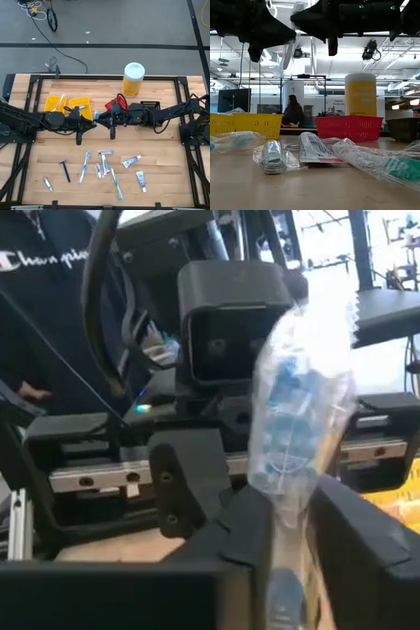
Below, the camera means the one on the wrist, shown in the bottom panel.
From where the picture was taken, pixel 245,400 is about 180 millimetres away.
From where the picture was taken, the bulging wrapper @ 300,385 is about 85 millimetres away.
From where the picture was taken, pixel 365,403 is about 176 millimetres away.
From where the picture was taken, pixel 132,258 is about 209 millimetres away.
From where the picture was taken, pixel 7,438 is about 523 millimetres away.
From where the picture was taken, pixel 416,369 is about 1029 millimetres away.
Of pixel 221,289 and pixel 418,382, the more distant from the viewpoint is pixel 418,382.
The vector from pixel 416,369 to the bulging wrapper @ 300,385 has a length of 1116 millimetres.
